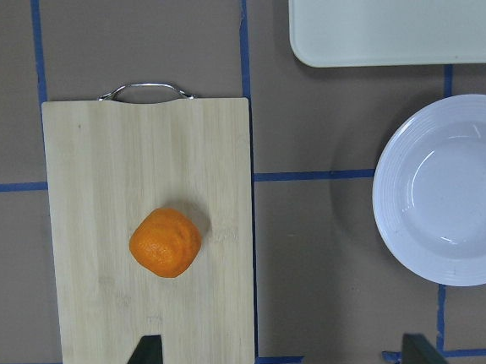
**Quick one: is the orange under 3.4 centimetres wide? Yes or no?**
No

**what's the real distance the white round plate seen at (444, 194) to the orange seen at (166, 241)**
Approximately 32.7 centimetres

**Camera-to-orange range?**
Approximately 40.8 centimetres

